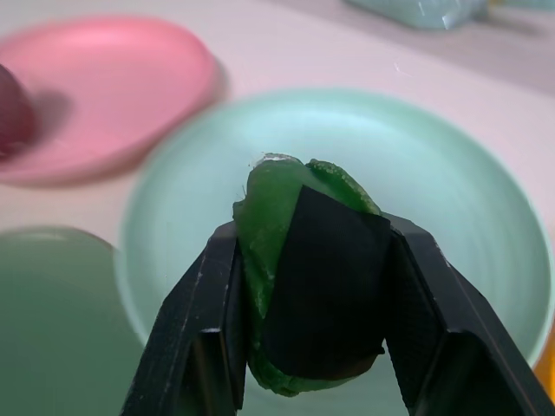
[request] At what distance from the camera does pixel (314, 322) appear (inches)? A rough figure will do.
[reply] Somewhere near 3 inches.
[request] Depth to pixel (81, 205), please. In inches, please. A rough figure will do.
[reply] Approximately 8 inches.
[request] How far is pixel (231, 241) from where the picture was taken (inches)? A rough figure will do.
[reply] Roughly 3 inches from the viewpoint.
[request] how far away is pixel (173, 202) from pixel (314, 322)
In inches, please. A rough figure will do.
[reply] About 5 inches apart.
[request] Give me the range from the camera to pixel (427, 242). In inches, please. A rough figure will do.
[reply] The camera is 3 inches from pixel (427, 242).
[request] Depth-wise, pixel (364, 250) or pixel (442, 160): which comes first?
[reply] Looks like pixel (364, 250).
